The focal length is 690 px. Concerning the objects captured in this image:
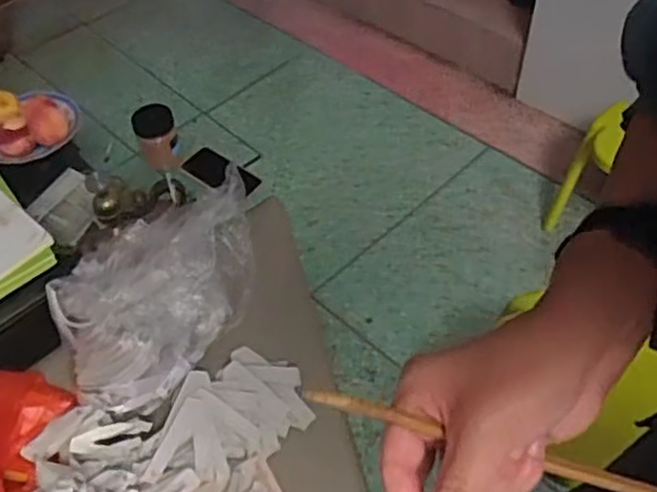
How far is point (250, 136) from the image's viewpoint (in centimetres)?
222.7

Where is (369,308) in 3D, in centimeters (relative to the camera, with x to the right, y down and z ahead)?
(9.9, 14.5, 170.8)

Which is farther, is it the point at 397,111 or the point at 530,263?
the point at 397,111

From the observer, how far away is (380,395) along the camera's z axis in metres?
1.57

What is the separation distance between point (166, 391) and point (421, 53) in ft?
6.65

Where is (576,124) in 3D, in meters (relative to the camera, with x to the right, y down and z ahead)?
(0.845, -0.418, 2.336)

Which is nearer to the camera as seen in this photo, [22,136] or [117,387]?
[117,387]

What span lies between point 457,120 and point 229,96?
80.6 cm

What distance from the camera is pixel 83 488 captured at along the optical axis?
0.89 m

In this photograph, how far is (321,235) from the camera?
6.258 feet

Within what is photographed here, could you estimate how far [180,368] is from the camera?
1066mm

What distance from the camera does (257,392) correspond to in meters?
1.05

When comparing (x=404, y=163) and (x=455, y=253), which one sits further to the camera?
(x=404, y=163)

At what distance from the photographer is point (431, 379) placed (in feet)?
1.08

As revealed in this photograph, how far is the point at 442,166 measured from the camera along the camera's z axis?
6.918ft

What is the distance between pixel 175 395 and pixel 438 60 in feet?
6.38

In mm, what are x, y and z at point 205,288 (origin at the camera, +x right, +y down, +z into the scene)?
(-179, 58, 1009)

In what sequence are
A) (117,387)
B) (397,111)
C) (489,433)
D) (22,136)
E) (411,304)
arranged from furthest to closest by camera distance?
(397,111), (411,304), (22,136), (117,387), (489,433)

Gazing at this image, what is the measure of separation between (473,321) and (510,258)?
21.7 cm

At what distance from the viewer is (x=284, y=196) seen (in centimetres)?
202.0

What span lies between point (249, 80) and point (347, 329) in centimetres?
120.0

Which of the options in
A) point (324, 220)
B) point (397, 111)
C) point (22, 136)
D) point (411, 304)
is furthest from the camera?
point (397, 111)

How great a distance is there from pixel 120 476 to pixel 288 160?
1.32m
